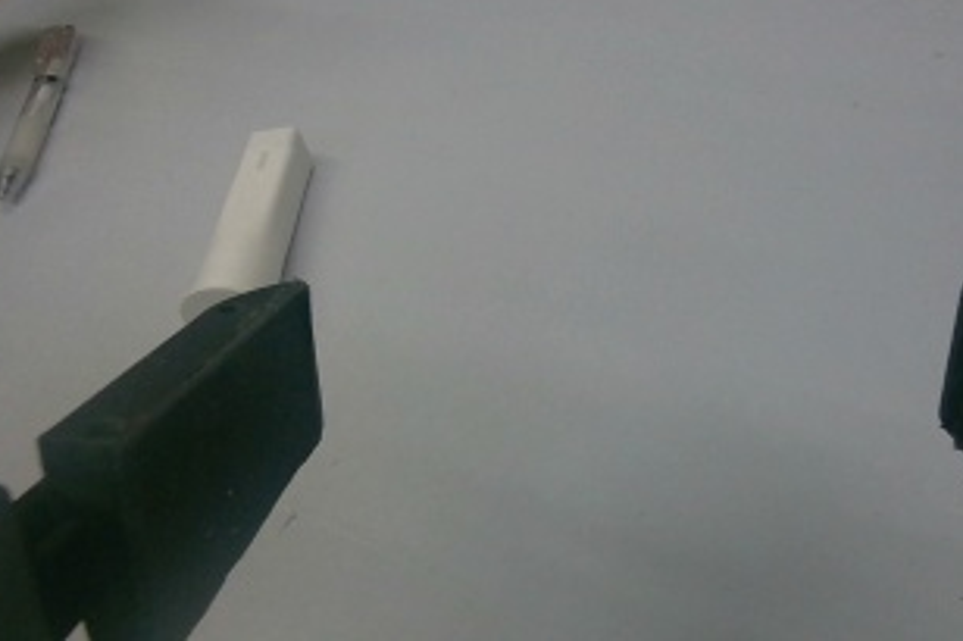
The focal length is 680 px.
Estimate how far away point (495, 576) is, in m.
0.163
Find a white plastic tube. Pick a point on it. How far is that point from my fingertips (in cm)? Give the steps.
Where the fingertips would meet: at (617, 316), depth: about 11.2 cm
White plastic tube: at (264, 201), depth: about 23.2 cm
Ahead = object depth - fingertip depth = 23.2 - 11.2 = 12.0 cm
Right of the fingertips: about -11.1 cm
Down from the fingertips: about -3.0 cm
Distance = sqrt(ahead^2 + right^2 + down^2) = sqrt(12.0^2 + (-11.1)^2 + (-3.0)^2) = 16.6 cm
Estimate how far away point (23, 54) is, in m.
0.367
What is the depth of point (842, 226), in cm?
22.4
